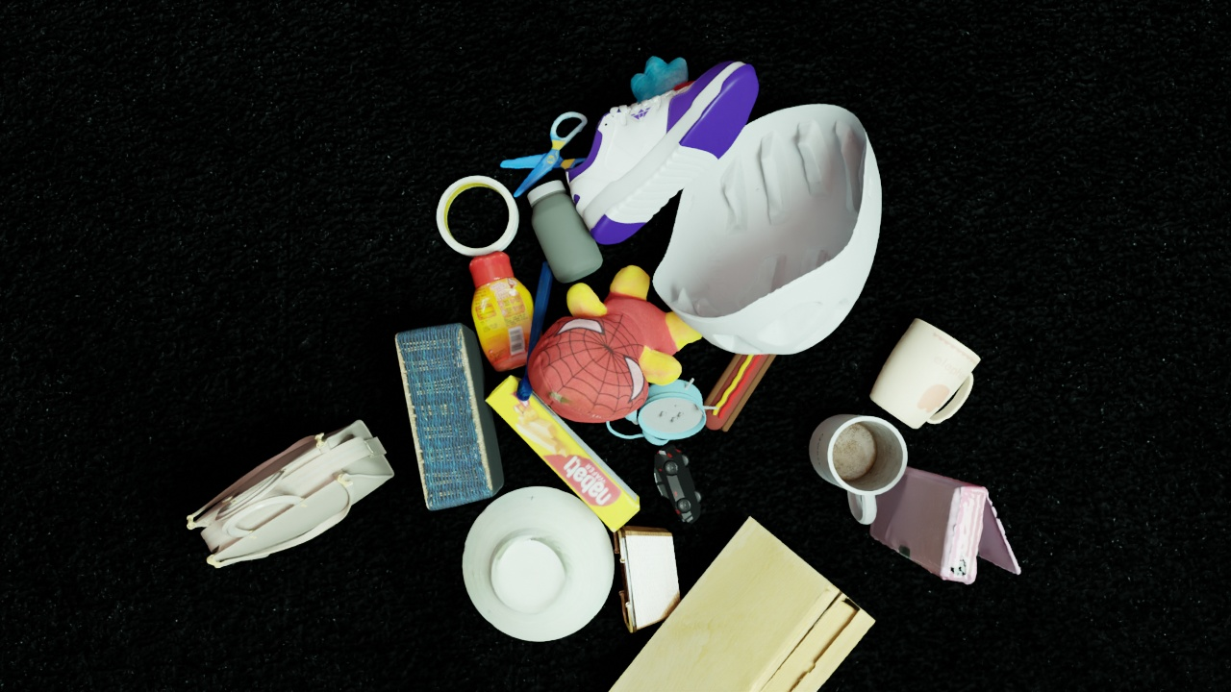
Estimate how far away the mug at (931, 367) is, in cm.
99.1
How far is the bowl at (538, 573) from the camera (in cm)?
98.9
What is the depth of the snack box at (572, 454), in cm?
98.2
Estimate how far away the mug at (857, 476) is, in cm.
97.3
